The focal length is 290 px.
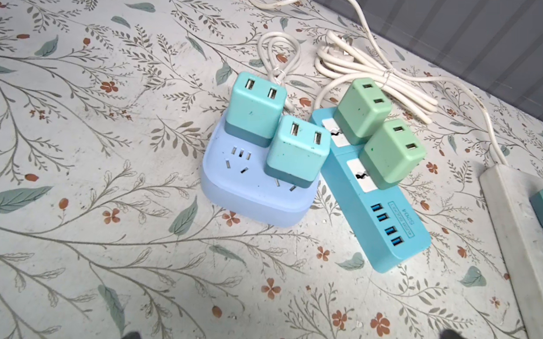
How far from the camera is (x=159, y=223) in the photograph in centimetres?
23.2

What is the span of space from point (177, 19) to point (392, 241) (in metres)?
0.343

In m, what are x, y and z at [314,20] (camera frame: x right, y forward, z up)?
(0.069, 0.465, 0.216)

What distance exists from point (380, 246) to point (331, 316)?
0.067 metres

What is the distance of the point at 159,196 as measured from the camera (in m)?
0.244

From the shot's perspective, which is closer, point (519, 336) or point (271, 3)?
point (519, 336)

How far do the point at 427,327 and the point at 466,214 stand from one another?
0.142 metres

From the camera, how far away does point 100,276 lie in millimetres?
203

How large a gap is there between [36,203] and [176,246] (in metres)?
0.100

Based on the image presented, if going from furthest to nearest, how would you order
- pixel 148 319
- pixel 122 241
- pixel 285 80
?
pixel 285 80
pixel 122 241
pixel 148 319

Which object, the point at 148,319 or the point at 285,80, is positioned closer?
the point at 148,319

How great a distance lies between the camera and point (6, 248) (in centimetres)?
19.9

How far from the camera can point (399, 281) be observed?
0.253 metres

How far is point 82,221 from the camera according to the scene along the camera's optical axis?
21.9cm

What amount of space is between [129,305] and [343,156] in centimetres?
20.4

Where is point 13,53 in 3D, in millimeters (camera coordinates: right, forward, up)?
(-230, 285, 97)

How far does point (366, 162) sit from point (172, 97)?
0.200m

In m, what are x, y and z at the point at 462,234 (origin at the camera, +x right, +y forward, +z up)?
(0.204, 0.299, -0.065)

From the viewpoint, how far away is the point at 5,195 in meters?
0.217

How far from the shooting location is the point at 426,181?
0.331 m

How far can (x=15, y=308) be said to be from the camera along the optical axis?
0.600 feet

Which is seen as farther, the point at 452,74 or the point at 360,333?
the point at 452,74

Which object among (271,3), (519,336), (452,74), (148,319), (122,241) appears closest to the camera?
(148,319)
